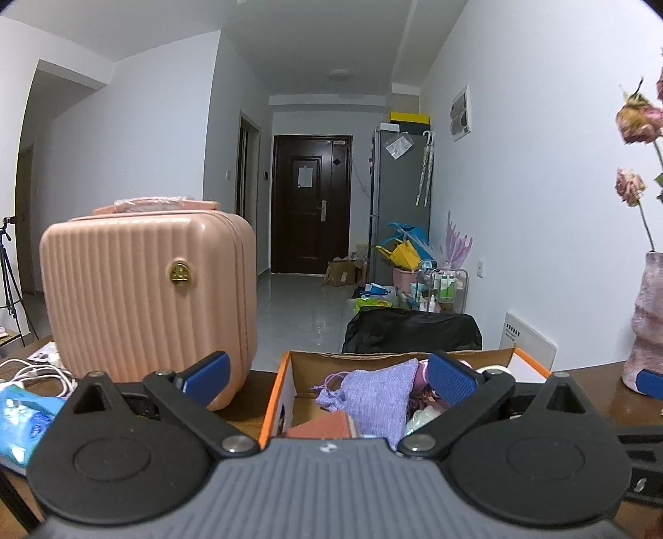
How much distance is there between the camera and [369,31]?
2134 mm

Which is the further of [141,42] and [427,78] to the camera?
[427,78]

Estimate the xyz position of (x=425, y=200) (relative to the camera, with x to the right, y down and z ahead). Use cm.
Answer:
(88.2, -70.1, 270.7)

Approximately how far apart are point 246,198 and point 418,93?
7.919ft

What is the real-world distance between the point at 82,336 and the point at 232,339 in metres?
0.214

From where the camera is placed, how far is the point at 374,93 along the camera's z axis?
3678mm

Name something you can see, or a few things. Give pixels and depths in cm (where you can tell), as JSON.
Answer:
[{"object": "orange-edged cardboard box", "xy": [276, 393], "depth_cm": 27.5}, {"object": "blue packet", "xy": [21, 418]}, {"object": "pink ribbed suitcase", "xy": [148, 290], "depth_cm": 28.5}, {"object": "lilac knitted pouch", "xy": [378, 393], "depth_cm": 29.7}]

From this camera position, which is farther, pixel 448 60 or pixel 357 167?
pixel 357 167

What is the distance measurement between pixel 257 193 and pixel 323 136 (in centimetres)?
132.8

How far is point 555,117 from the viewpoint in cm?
80.8

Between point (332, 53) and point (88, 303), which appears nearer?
point (88, 303)

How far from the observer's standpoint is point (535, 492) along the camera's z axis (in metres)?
0.036

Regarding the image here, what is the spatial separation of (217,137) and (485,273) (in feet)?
7.925

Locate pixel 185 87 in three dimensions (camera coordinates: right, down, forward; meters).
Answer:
(-1.262, -1.661, 2.130)

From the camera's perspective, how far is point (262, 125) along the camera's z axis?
148.26 inches

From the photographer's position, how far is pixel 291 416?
1.103ft

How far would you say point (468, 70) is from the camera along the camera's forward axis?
156.5 centimetres

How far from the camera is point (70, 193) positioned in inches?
92.63
